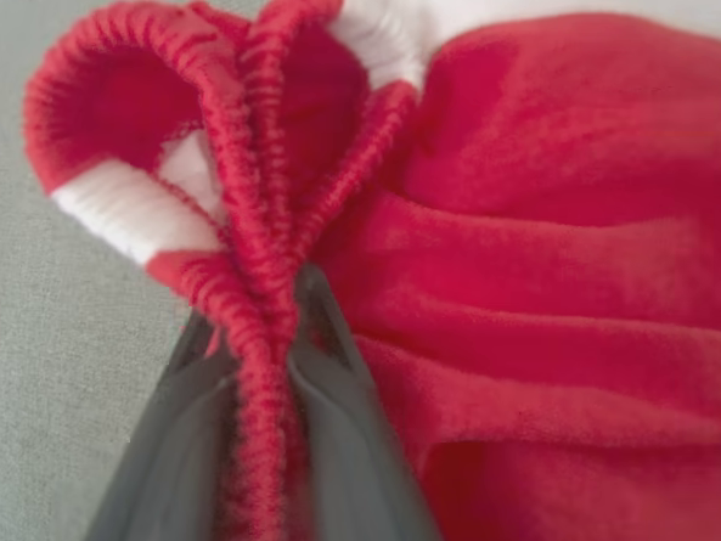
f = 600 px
Question: depth from camera for the point at 38,519
Measure in inches. Tell me briefly.
Answer: Approximately 10.1 inches.

Question: depth from camera for the point at 100,296
Measure in inches. Tell me briefly.
Answer: Approximately 10.1 inches.

Question: depth from camera for the point at 6,420
Measure in inches. Tell me briefly.
Answer: Approximately 11.0 inches.

Question: depth from camera for the point at 40,313
Measure in inches. Tell me briefly.
Answer: Approximately 11.0 inches.

Question: depth from camera for the point at 44,475
Measure in inches. Tell me briefly.
Answer: Approximately 10.2 inches.

Question: depth from camera for the point at 10,54
Measure in inches. Tell me briefly.
Answer: Approximately 15.0 inches.

Question: Say the depth of the point at 68,287. Measure in inches. Tell me briefly.
Answer: I'd say 10.6 inches.

